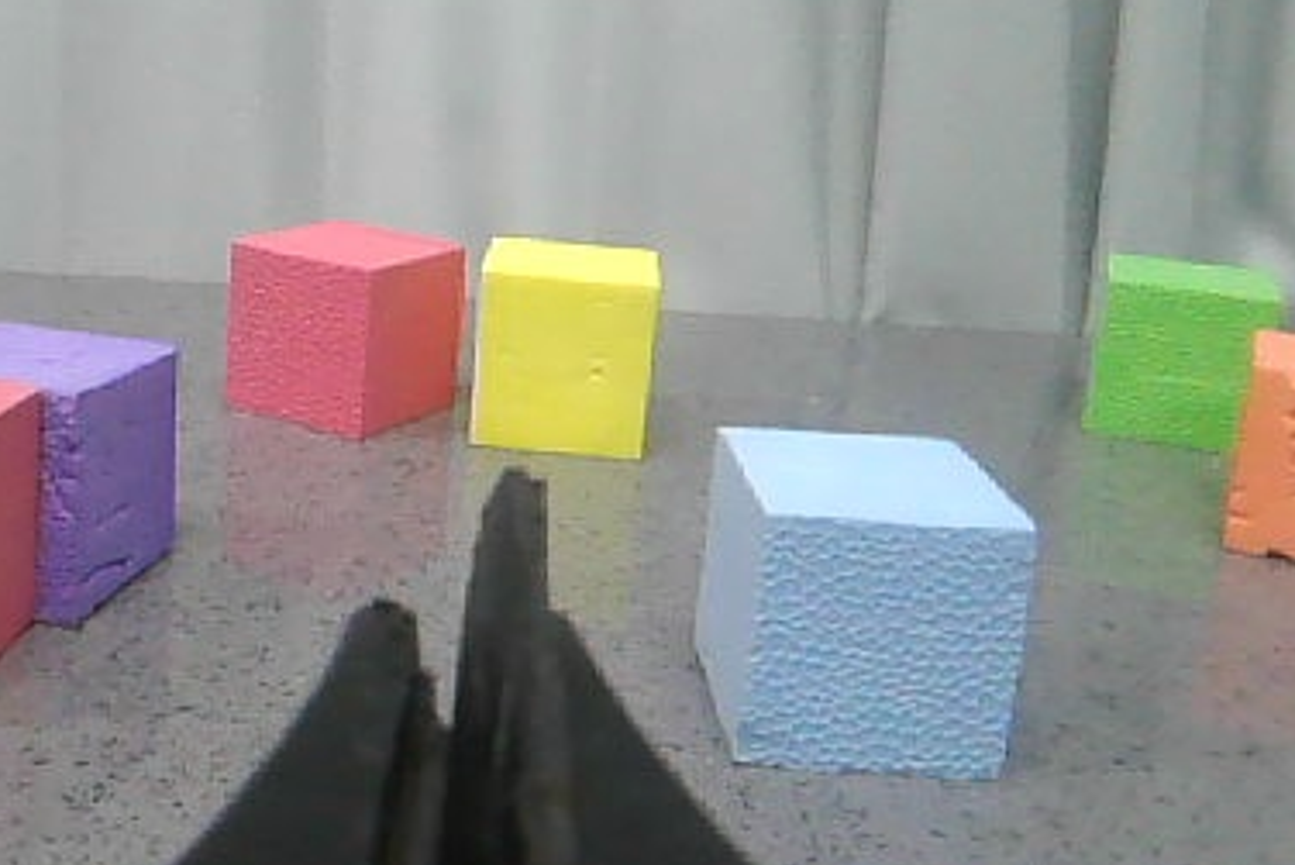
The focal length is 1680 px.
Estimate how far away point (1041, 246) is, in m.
0.81
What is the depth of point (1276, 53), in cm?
79.8
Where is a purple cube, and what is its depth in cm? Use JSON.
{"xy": [111, 387], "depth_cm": 42.3}
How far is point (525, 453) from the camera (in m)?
0.58
